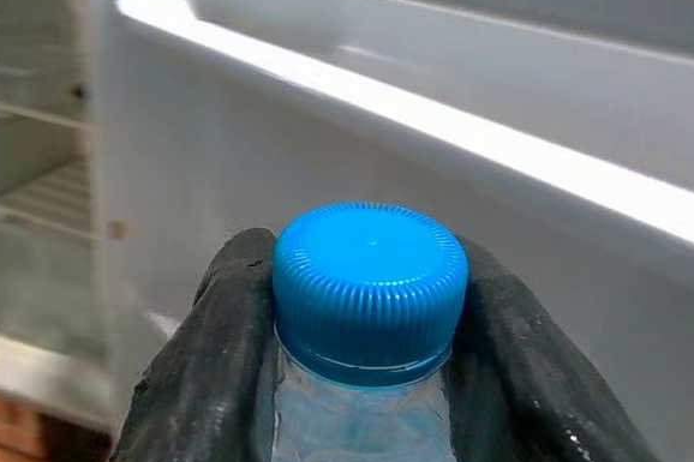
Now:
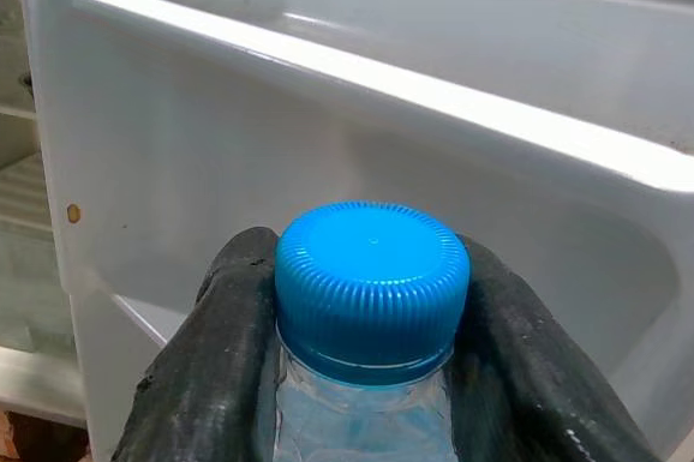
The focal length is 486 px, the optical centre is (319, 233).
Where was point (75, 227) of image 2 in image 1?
[119, 243]
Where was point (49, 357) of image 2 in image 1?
[79, 360]
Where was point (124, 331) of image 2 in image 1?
[160, 348]
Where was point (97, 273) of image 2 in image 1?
[137, 287]
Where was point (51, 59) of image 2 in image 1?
[107, 79]
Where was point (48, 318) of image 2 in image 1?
[80, 322]
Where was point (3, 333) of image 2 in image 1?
[36, 333]
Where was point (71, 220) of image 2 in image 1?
[116, 236]
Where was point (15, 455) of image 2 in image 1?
[40, 454]
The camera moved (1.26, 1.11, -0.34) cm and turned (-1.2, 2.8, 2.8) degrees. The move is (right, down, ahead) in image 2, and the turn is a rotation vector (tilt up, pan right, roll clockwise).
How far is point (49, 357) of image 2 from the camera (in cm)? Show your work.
Same point in image 1: (79, 360)
Lens distortion: small
With the camera's turn undone = (79, 360) rotated by (1.2, -2.8, -2.8) degrees = (57, 365)
Parallax in x = 57 - 49 = 8 px, too small to triangulate
Depth ≈ 76.6 cm
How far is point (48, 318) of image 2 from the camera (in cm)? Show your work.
Same point in image 1: (80, 322)
Lens distortion: small
With the camera's turn undone = (80, 322) rotated by (1.2, -2.8, -2.8) degrees = (55, 326)
Parallax in y = 326 - 318 = 8 px, too small to triangulate
Depth ≈ 73.6 cm
